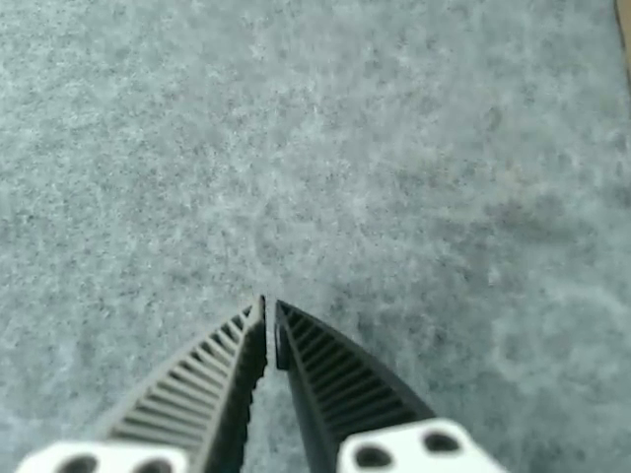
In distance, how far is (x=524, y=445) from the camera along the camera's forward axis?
14.1 centimetres

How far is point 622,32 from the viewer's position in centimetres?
19.7

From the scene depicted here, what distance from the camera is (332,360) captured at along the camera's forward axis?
0.099 m

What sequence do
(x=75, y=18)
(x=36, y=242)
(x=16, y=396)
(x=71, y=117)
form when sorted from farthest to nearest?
(x=75, y=18)
(x=71, y=117)
(x=36, y=242)
(x=16, y=396)

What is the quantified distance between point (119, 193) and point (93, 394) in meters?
0.080

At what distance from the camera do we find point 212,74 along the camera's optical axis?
0.208 metres

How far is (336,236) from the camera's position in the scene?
0.172 meters

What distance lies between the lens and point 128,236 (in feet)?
0.586

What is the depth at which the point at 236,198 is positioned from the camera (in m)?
0.182

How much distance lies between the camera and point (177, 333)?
16.2 centimetres

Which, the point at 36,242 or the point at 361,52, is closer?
the point at 36,242

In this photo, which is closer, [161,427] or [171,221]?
[161,427]

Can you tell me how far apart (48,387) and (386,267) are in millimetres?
129

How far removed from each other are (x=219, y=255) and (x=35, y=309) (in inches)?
2.84

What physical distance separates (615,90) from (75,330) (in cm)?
23.9

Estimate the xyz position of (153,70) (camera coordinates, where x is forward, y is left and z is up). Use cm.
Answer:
(21.2, 7.6, 7.9)

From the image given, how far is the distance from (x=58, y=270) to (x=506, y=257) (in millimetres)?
171

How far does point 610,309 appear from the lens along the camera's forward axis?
0.155 m

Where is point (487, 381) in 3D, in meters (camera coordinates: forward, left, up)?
(0.149, -0.058, -0.048)

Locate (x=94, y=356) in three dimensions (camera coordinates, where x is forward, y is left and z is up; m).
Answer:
(0.161, 0.079, -0.043)

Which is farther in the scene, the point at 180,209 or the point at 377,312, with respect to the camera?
the point at 180,209

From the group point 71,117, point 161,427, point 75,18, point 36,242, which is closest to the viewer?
point 161,427

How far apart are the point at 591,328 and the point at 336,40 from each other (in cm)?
16.1
